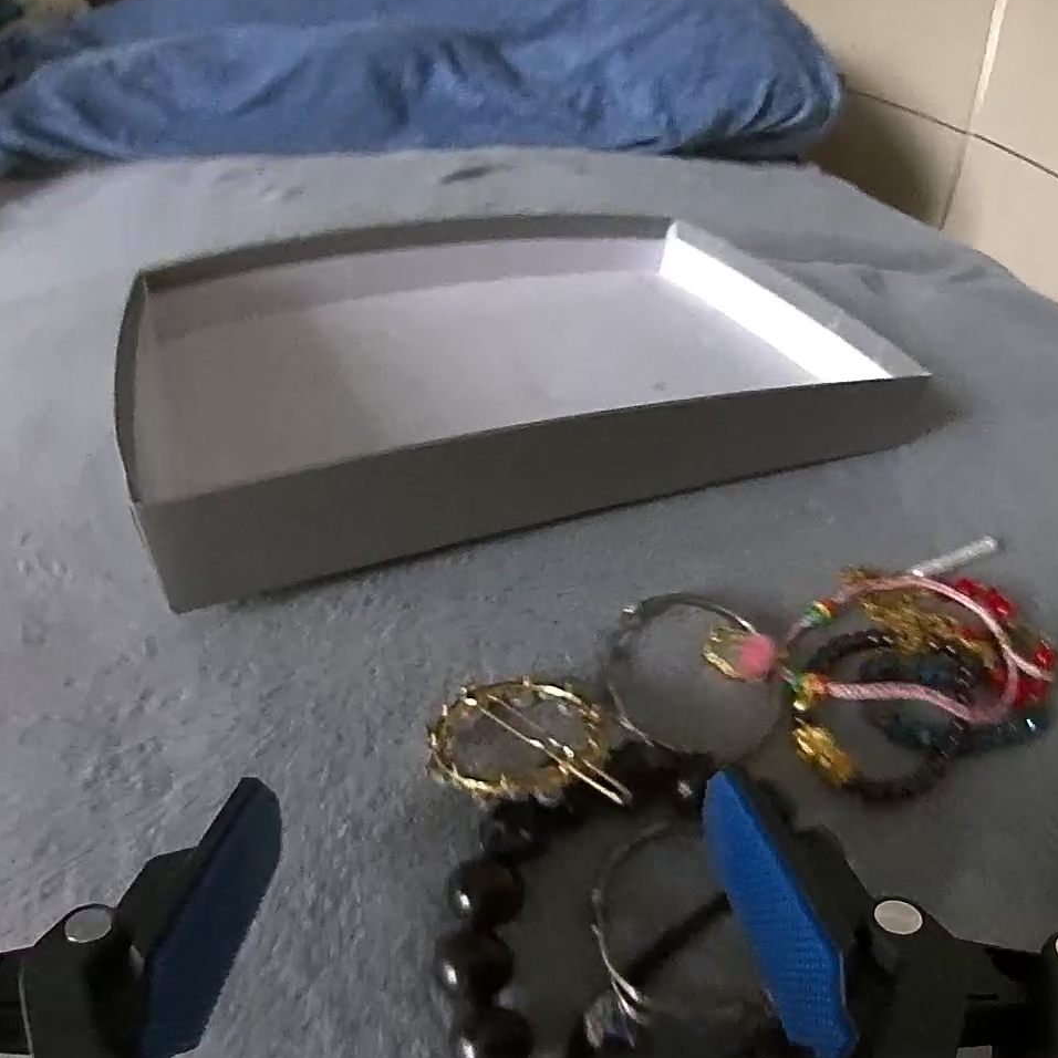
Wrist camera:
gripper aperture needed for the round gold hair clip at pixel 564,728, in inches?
About 1.6 in across.

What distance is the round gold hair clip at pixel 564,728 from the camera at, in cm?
About 15.1 cm.

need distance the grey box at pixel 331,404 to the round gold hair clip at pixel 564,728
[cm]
Straight line: 15.2 cm.

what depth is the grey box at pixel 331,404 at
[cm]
About 23.6 cm.

